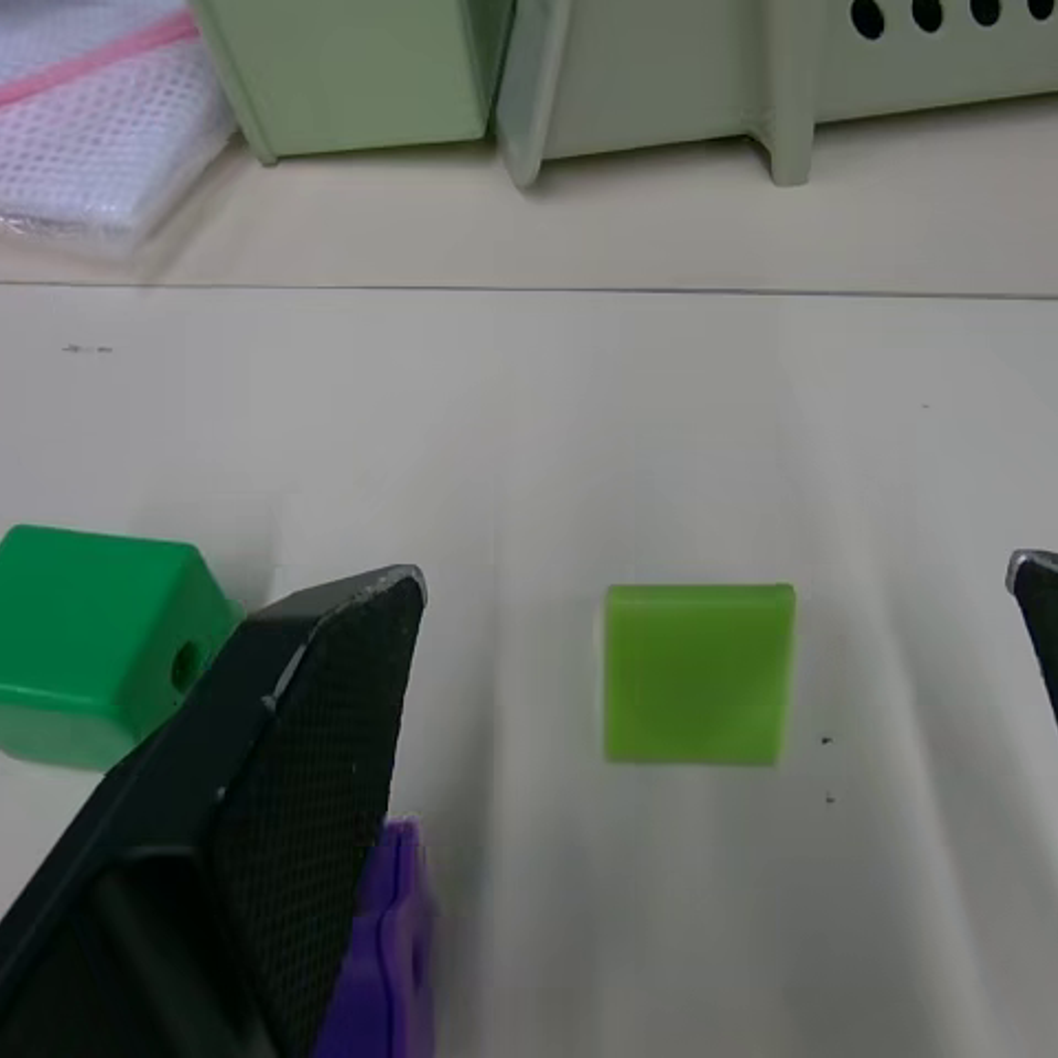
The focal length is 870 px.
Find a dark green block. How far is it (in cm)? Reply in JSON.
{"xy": [73, 644], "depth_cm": 12.4}
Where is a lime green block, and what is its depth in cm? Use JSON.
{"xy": [697, 673], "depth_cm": 13.8}
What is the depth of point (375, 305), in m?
0.23
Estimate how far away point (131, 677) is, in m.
0.12
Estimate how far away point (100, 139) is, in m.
0.24
